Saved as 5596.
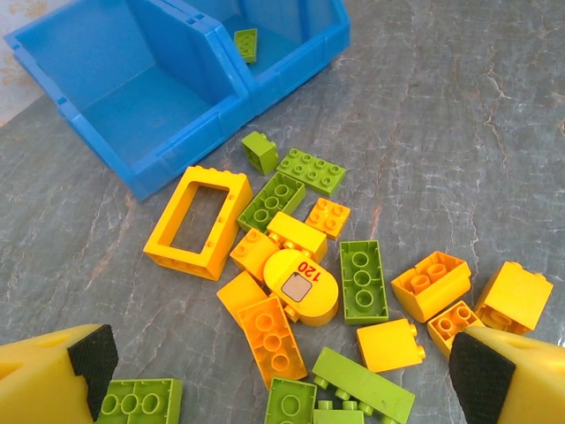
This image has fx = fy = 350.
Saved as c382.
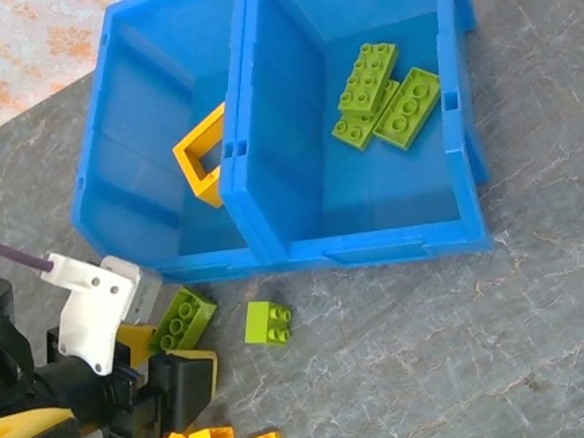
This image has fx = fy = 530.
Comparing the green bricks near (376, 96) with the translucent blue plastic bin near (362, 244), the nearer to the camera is the translucent blue plastic bin.
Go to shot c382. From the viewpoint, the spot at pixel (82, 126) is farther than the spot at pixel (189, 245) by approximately 142 mm.
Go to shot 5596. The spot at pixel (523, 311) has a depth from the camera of 231 mm.
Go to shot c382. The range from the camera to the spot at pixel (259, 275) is 458 mm.
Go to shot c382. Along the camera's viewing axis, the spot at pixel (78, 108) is 659 mm out.
